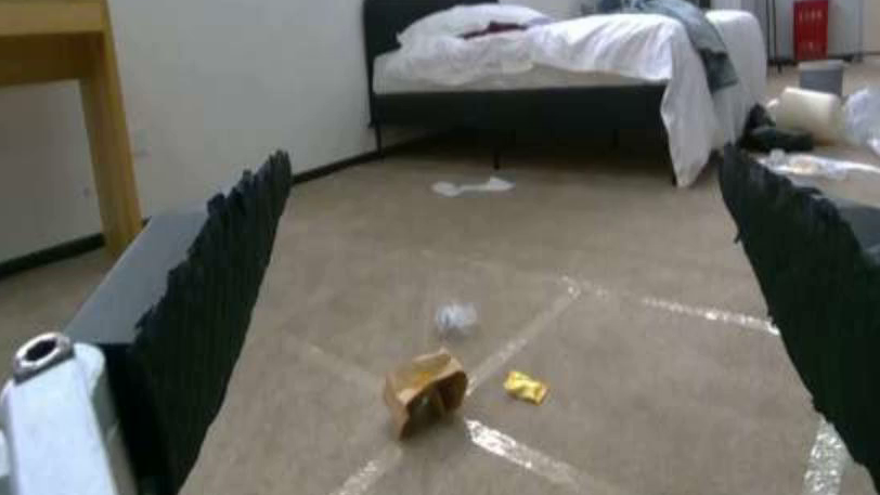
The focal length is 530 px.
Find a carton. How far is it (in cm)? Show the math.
Position in the image: (423, 390)
Edges: (388, 410), (463, 369)
Span in the image = √((463 - 388)² + (410 - 369)²) = 85 px
Physical span ≈ 15.1 cm
Depth = focal length × physical span / span in the image = 530 × 15.1 / 85 = 94.2 cm
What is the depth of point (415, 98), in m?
3.221
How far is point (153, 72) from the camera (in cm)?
247.2
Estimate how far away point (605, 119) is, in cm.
246.9
